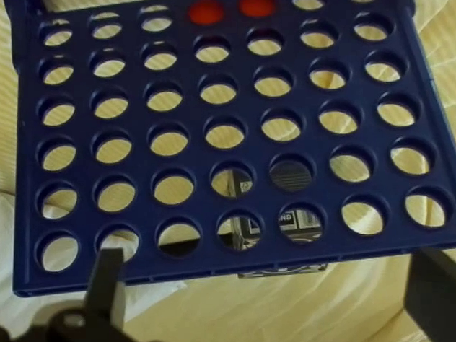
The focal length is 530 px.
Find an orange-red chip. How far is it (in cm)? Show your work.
Pixel: (257, 4)
Endpoints: (238, 5), (275, 5)
Span in pixels = 275 − 238 = 37 px
True span ≈ 2.5 cm
Depth = focal length × true span ÷ span in pixels = 530 × 2.5 ÷ 37 = 35.8 cm
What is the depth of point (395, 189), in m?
0.305
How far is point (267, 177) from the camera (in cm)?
31.9
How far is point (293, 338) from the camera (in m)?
1.253
